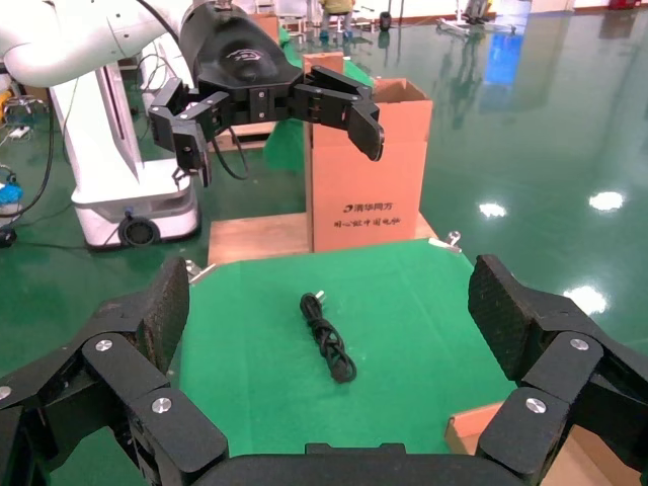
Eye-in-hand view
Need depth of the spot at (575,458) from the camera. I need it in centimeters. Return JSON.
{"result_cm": 57.6}
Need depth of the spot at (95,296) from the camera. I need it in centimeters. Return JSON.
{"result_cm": 176.1}
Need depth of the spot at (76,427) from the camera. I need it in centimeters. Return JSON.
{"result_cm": 9.1}
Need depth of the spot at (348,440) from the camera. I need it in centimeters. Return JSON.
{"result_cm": 58.6}
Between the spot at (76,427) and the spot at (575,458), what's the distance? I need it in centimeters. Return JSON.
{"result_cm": 65.8}
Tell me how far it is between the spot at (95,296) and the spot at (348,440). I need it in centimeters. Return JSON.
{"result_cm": 152.5}
